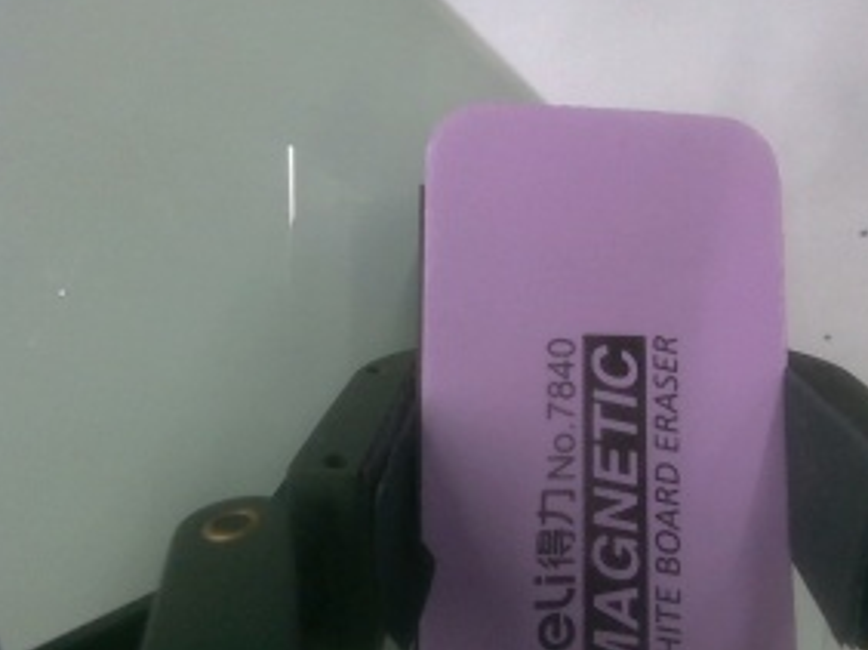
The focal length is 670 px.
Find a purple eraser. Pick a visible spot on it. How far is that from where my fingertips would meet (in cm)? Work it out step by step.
Where the fingertips would meet: at (586, 402), depth ~ 11.4 cm
Purple eraser: at (607, 617), depth ~ 7.6 cm
Forward = object depth - fingertip depth = 7.6 - 11.4 = -3.8 cm
Right of the fingertips ~ -0.1 cm
Down from the fingertips ~ 2.2 cm
Distance = sqrt(forward**2 + right**2 + down**2) = sqrt((-3.8)**2 + (-0.1)**2 + 2.2**2) = 4.4 cm
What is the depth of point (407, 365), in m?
0.091
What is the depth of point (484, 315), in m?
0.080
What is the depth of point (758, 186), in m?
0.084
